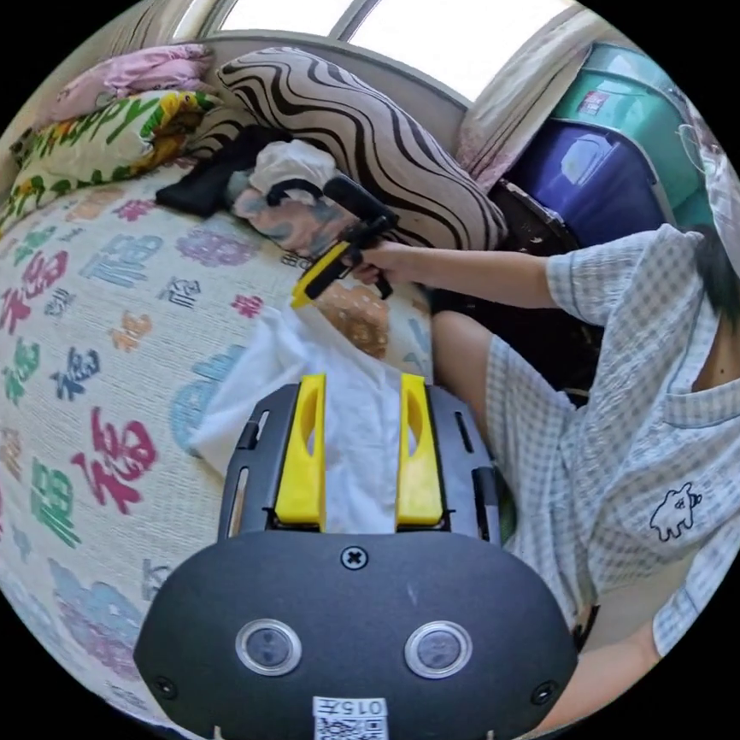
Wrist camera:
(1) Estimate the distance from the camera to the spot at pixel [502, 257].
Solution: 306mm
(2) Guess how far the spot at pixel [466, 568] is from the lens.
Solution: 42mm
(3) How much is the distance from the spot at pixel [181, 445] to the spot at pixel [502, 257]?
Solution: 483mm
(4) Which sits closer to the camera, the spot at pixel [185, 227] or the spot at pixel [181, 445], in this frame?
Solution: the spot at pixel [181, 445]
(5) Distance of the spot at pixel [369, 398] from the lens?
Solution: 337mm
(6) Has the spot at pixel [502, 327] got more than 250mm of space between it and the camera? (yes/no)
Solution: yes
(7) Distance of the spot at pixel [543, 330] from the lens?
Solution: 504mm
